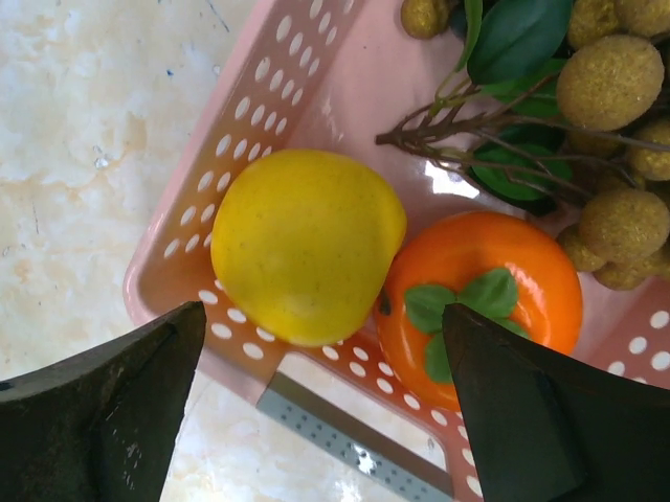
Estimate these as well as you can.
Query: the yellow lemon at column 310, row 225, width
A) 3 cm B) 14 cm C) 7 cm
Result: C
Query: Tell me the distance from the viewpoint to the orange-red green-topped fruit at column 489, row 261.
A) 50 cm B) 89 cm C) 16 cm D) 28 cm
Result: C
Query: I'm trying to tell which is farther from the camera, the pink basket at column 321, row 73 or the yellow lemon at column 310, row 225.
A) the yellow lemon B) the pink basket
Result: B
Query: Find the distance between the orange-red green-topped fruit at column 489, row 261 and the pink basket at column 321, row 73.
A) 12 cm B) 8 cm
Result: A
